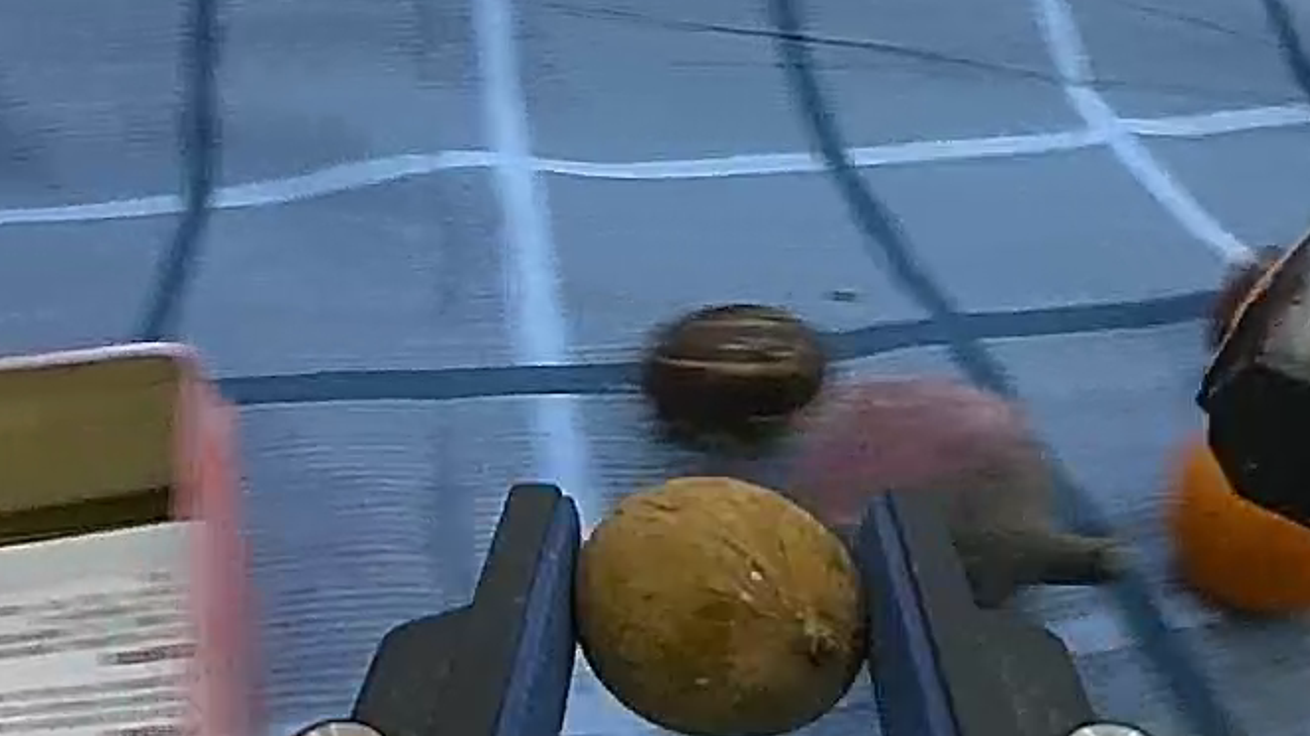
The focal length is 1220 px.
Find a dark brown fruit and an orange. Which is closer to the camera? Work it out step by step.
Dark brown fruit: at (735, 368), depth ≈ 25.9 cm
Orange: at (1241, 556), depth ≈ 21.5 cm
Comparison: 21.5 < 25.9
Closer to the camera: orange
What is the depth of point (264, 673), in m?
0.21
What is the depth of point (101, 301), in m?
0.31
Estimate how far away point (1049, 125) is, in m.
0.42
